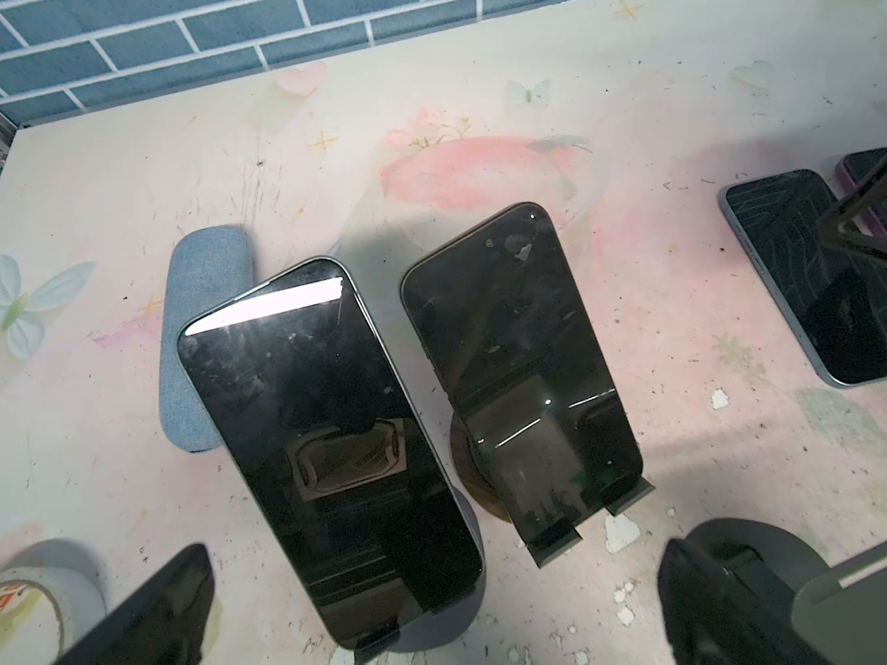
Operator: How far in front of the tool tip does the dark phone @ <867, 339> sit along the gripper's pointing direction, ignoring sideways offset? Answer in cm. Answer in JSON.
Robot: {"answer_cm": 17.6}
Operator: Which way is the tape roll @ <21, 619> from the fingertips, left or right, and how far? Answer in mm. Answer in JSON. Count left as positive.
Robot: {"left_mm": 247}
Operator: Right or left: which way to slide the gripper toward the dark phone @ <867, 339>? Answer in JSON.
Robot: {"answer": "right"}
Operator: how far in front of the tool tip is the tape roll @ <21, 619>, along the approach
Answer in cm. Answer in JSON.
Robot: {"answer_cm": 10.5}
